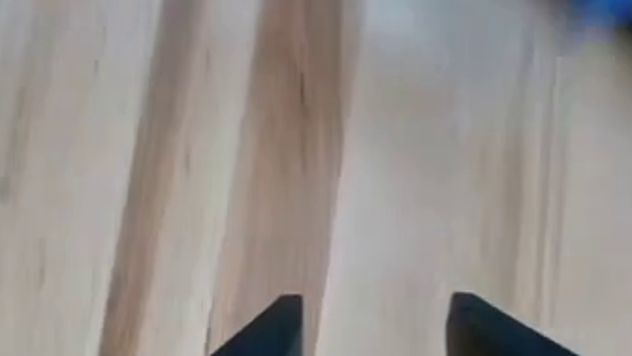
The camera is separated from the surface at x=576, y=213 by 23.1 centimeters.
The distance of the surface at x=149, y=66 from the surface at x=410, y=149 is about 11.6 centimeters.
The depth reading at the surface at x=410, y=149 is 24.4 centimeters.
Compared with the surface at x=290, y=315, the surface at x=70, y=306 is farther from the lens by 15.7 centimeters.
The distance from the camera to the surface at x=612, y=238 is 22.8 centimeters.
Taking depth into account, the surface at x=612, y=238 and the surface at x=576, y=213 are 1.6 centimeters apart.
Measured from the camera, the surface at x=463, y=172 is 24.0 centimeters away.
